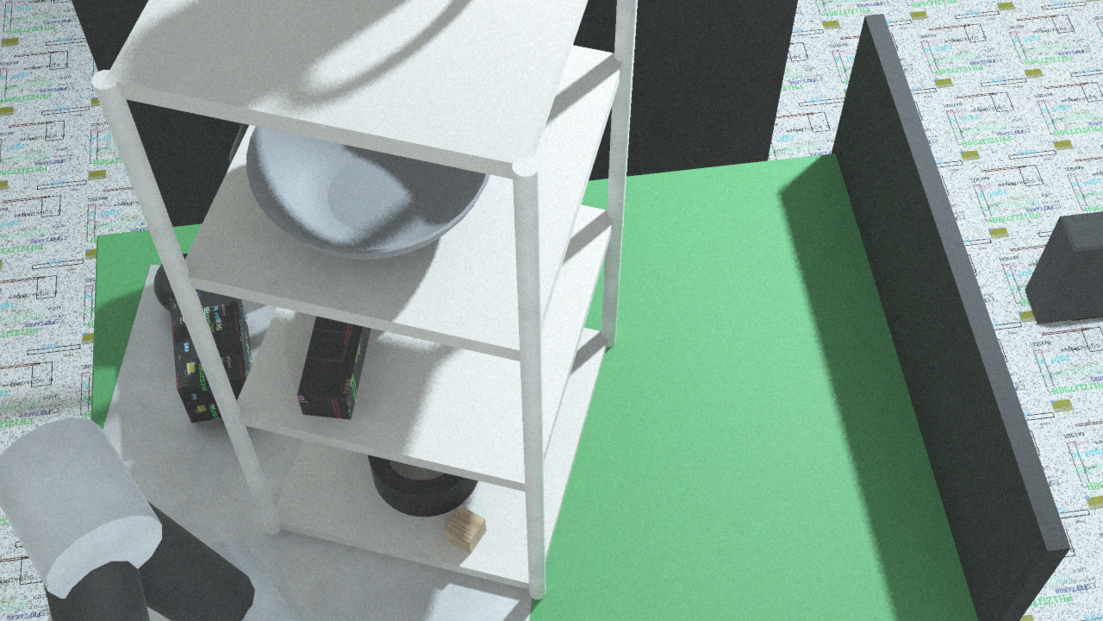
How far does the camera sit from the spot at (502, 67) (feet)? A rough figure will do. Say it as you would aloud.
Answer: three feet
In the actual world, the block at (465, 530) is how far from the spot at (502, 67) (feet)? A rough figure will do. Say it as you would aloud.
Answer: two feet
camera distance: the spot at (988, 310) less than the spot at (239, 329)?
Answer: no
